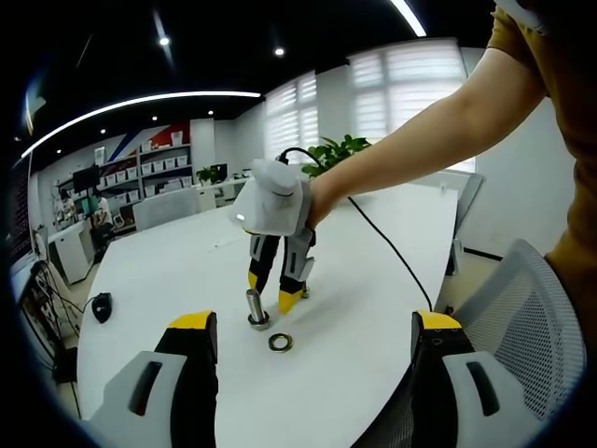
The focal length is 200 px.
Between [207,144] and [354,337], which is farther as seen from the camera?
[207,144]

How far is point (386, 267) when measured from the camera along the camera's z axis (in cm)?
42.5

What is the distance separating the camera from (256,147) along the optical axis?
4124mm

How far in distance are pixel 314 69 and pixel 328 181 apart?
3.427 meters

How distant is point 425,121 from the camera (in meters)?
0.183

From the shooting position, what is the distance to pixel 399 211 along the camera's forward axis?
2.881ft

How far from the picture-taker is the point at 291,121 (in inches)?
126.52

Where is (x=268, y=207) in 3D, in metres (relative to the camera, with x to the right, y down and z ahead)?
(-0.037, -0.020, 0.182)

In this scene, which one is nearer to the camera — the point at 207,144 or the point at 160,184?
the point at 160,184

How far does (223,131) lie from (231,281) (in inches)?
202.14

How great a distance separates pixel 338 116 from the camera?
8.176 feet

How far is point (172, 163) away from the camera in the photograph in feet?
11.006

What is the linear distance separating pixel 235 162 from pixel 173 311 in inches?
203.93

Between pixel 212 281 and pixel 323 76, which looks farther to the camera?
pixel 323 76

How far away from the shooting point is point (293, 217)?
199 mm

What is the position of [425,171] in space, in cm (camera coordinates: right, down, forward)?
(14.9, -7.3, 20.9)

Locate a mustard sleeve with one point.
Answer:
[511, 39]

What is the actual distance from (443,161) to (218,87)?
14.791 ft
